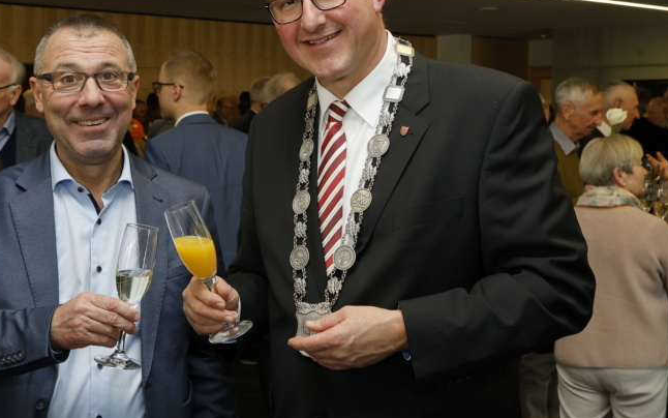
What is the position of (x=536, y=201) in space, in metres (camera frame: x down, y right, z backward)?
(-0.01, 0.36, -1.65)

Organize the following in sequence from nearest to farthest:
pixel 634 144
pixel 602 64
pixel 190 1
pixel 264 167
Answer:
pixel 264 167 → pixel 634 144 → pixel 190 1 → pixel 602 64

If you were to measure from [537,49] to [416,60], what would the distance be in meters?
16.9

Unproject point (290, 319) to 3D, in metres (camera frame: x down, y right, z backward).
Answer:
(0.22, -0.09, -1.75)

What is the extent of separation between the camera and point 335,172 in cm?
178

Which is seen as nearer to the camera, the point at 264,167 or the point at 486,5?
the point at 264,167

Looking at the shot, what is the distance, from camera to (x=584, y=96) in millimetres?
5438

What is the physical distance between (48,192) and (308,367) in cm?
70

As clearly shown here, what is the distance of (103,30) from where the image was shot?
1.98m

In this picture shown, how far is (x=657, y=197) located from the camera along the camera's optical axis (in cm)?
429

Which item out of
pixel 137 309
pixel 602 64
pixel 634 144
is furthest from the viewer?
pixel 602 64

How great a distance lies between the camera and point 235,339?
1812 mm

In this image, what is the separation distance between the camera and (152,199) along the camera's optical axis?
6.67 ft

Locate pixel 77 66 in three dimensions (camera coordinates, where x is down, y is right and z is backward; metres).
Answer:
(-0.31, -0.56, -1.92)

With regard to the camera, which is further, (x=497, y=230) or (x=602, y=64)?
(x=602, y=64)

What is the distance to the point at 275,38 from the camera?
14.4 m

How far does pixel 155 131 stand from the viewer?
21.4 ft

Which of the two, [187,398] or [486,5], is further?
[486,5]

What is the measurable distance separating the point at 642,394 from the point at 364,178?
7.76 feet

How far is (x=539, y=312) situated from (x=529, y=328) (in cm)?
3

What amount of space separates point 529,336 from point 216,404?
787 millimetres

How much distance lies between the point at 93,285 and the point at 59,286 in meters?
0.07

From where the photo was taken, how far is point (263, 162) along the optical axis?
1.92 metres
